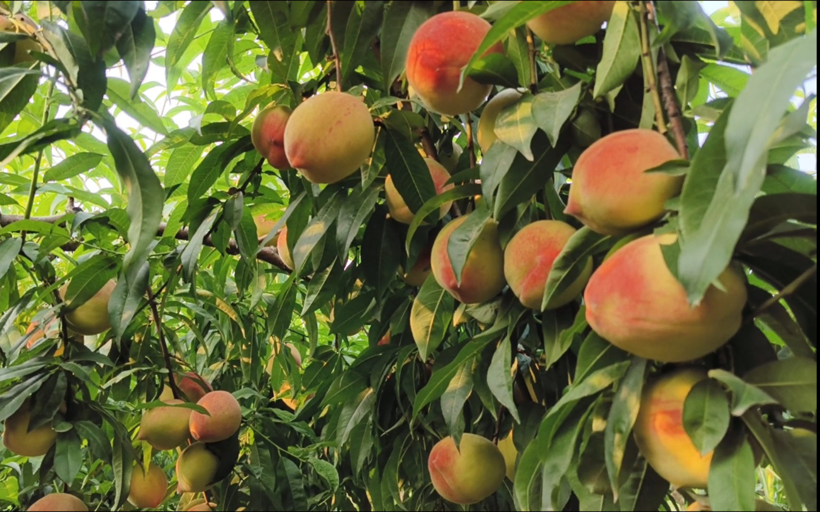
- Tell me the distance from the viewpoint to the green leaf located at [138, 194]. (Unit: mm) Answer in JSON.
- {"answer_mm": 775}
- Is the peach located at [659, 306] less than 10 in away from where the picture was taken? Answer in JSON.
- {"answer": false}
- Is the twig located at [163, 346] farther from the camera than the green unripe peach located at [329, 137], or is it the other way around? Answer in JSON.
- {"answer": "twig"}
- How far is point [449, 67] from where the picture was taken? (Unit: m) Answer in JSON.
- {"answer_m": 0.804}
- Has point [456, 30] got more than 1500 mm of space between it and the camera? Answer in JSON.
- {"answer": false}
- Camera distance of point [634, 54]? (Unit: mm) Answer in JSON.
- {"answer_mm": 741}
